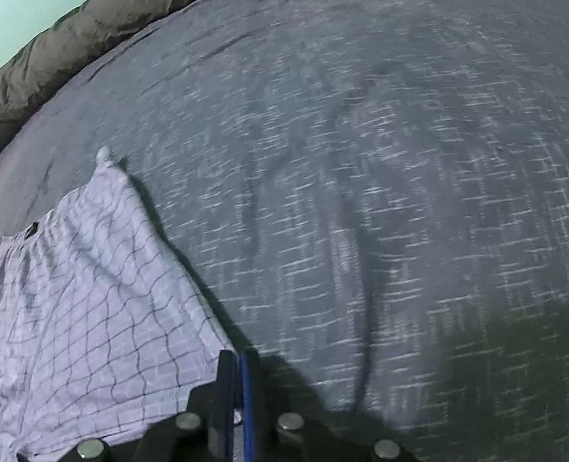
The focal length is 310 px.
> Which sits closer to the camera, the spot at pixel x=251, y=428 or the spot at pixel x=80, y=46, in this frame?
The spot at pixel x=251, y=428 is closer.
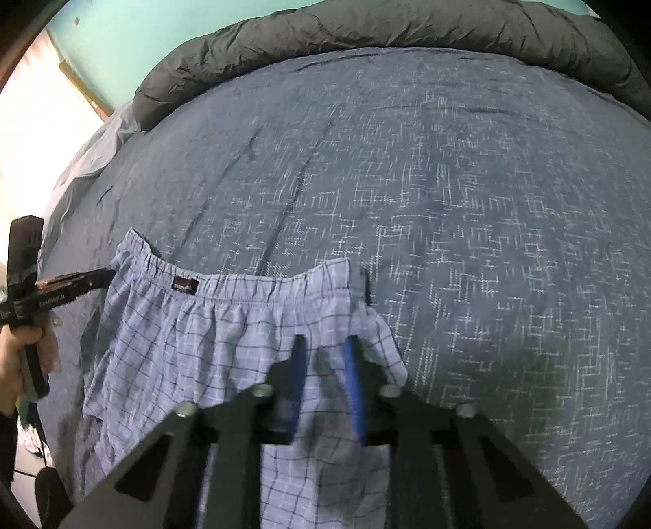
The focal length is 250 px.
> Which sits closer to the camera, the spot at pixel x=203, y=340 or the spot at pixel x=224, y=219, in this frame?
The spot at pixel x=203, y=340 is closer.
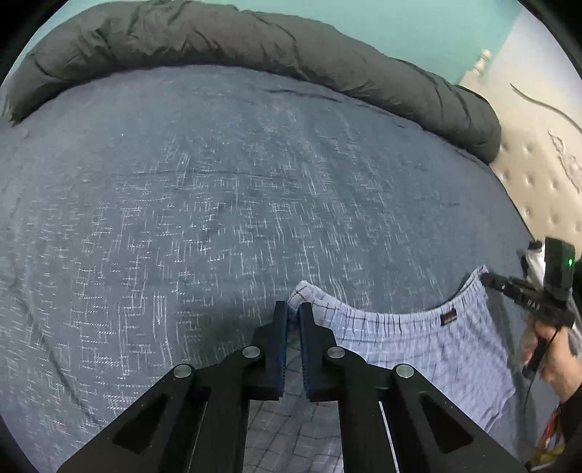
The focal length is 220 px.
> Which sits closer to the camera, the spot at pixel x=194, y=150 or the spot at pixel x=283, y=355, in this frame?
The spot at pixel x=283, y=355 is closer.
